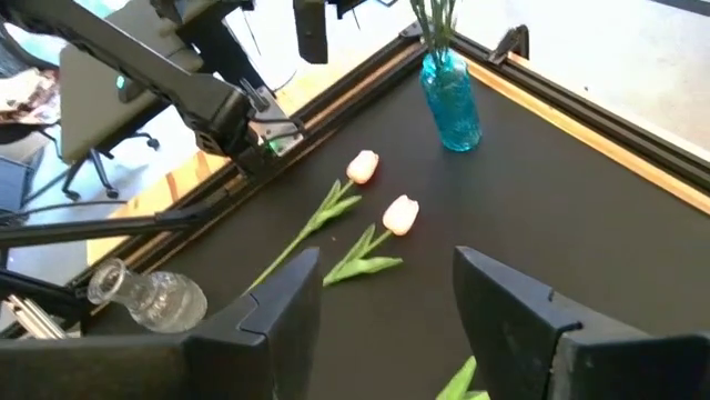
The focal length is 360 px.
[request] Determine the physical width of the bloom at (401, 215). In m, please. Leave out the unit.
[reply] 0.034
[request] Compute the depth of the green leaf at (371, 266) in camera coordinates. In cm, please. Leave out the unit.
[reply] 41.9
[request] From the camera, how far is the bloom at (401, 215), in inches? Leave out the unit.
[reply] 16.9
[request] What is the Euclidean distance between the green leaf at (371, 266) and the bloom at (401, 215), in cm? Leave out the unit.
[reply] 7.0
